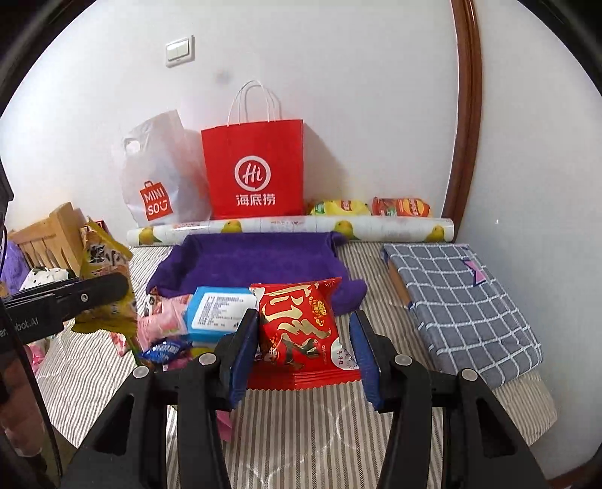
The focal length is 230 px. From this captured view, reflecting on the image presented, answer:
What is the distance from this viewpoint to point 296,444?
0.602 ft

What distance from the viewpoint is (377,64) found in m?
0.42

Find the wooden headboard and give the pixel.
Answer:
(49, 233)

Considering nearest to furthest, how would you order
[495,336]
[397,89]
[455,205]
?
[495,336]
[397,89]
[455,205]

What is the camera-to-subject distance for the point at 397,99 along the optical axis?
1.554 ft

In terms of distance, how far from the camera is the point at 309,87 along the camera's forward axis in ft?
1.52

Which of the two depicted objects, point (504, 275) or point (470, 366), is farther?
point (504, 275)

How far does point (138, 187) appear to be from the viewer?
1.506 ft

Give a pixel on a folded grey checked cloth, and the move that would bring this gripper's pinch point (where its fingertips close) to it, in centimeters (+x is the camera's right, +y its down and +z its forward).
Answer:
(459, 301), offset (25.7, 4.0, 19.6)

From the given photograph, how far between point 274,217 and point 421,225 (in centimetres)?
35.0

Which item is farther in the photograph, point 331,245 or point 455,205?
point 455,205

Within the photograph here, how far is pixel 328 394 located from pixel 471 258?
405 mm

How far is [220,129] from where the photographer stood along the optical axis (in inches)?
16.79

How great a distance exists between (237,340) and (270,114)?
578mm

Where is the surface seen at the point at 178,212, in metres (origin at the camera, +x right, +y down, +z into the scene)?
(-0.316, -0.108, 0.504)

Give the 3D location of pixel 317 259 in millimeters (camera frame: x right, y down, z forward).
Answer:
(21, 6, 457)

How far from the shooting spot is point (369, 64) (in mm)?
421

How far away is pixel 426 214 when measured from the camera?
22.61 inches

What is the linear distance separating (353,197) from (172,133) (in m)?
0.52
